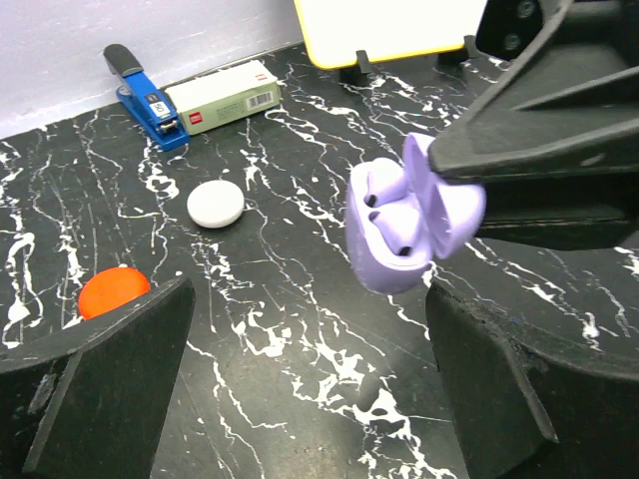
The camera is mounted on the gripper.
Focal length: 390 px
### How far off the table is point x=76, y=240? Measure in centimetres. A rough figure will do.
0 cm.

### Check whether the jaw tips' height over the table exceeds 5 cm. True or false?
True.

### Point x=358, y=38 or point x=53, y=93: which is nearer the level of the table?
Point x=53, y=93.

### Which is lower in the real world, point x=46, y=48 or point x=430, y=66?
Point x=430, y=66.

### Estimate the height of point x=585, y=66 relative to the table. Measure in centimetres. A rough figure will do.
19 cm.

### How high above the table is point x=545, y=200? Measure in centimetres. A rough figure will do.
16 cm.

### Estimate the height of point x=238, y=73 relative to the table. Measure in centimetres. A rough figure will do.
4 cm.

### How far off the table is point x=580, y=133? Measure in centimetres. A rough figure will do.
19 cm.

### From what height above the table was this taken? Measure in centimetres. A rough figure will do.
26 cm.

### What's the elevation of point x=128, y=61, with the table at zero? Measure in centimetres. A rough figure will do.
5 cm.

